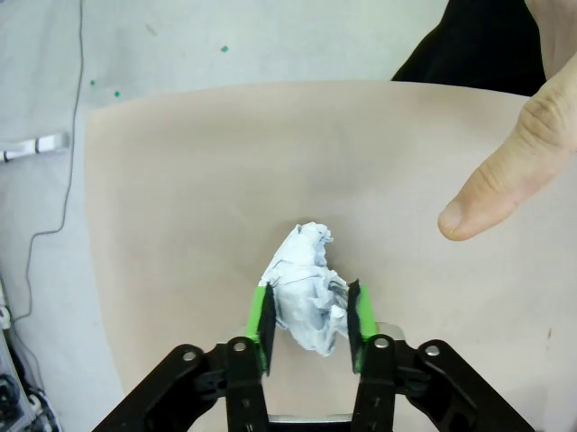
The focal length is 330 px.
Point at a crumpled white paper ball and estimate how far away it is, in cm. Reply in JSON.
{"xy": [306, 286], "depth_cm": 14.5}
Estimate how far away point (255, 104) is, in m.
0.165
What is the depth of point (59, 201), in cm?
106.8
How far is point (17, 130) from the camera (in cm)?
103.7
